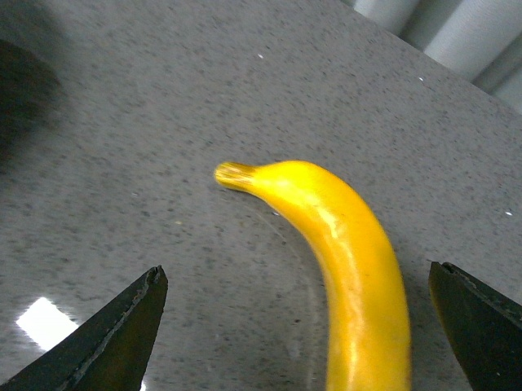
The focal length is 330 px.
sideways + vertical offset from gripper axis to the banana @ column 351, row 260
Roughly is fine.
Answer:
4 cm to the right, 4 cm down
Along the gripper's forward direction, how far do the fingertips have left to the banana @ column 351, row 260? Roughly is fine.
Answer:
~5 cm
